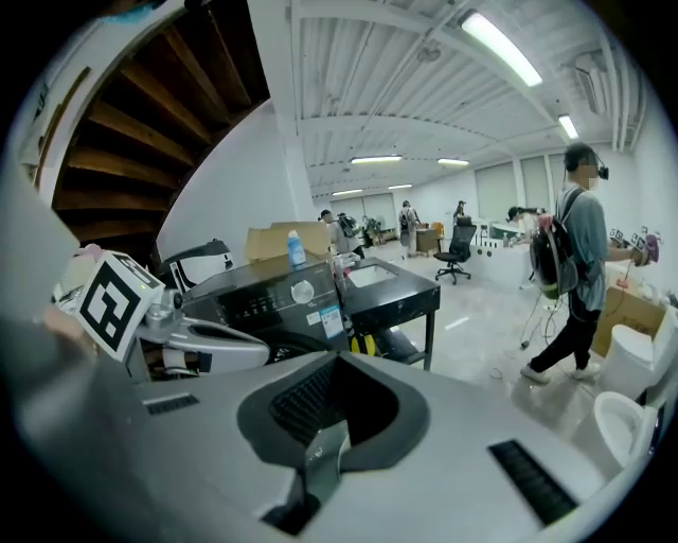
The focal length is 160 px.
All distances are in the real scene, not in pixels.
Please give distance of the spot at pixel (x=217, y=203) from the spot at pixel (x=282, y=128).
1037 millimeters
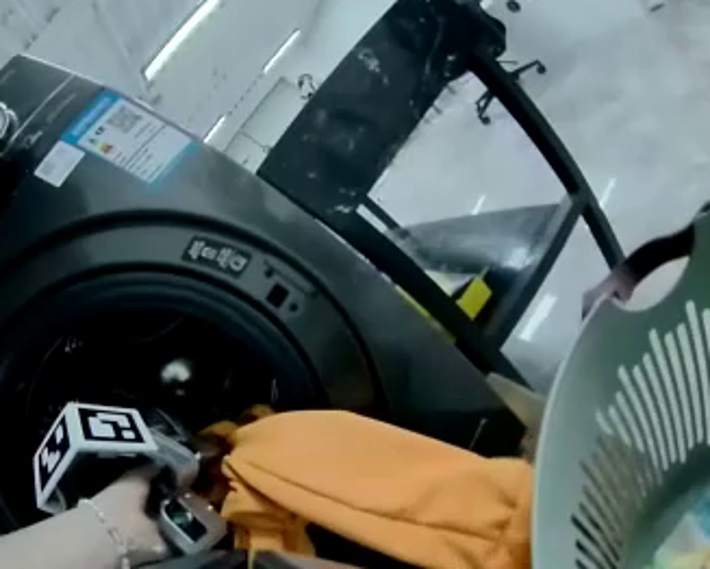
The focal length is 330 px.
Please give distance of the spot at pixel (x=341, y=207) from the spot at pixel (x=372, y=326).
223 millimeters
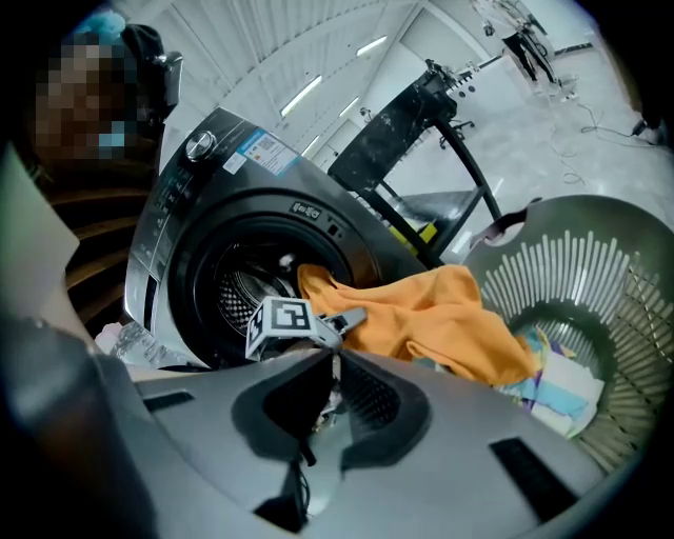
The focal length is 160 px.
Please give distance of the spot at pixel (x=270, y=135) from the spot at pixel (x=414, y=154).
3855 millimeters
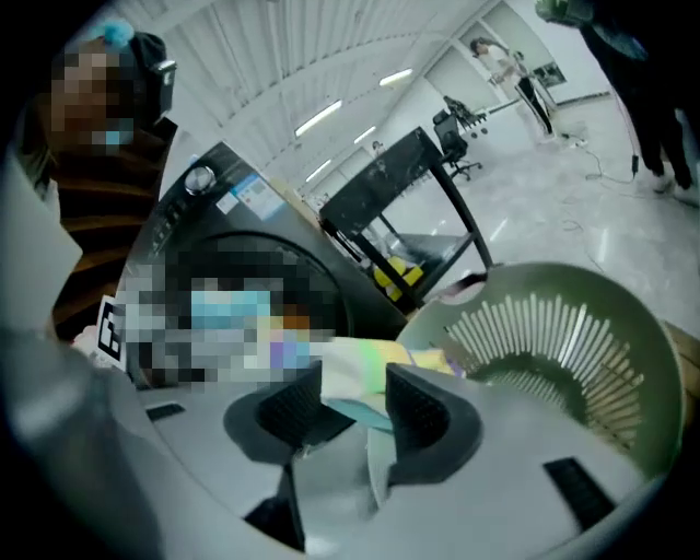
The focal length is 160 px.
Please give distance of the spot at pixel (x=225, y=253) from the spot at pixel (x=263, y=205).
128 millimeters
